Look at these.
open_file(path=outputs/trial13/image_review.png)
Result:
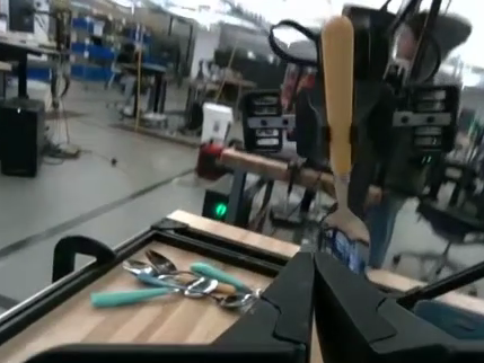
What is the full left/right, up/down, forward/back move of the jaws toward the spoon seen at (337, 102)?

right by 3 cm, up by 4 cm, forward by 15 cm

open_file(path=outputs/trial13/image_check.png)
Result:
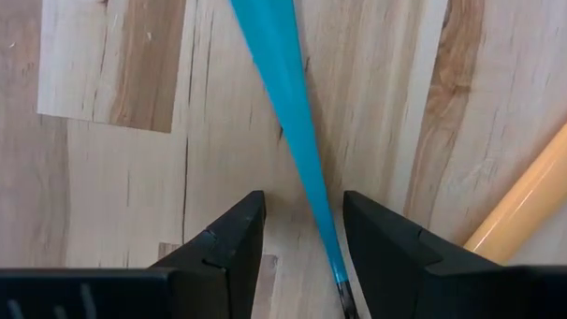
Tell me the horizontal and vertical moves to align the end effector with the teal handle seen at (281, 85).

left by 1 cm, up by 4 cm

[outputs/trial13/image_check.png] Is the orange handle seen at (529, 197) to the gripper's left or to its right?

right

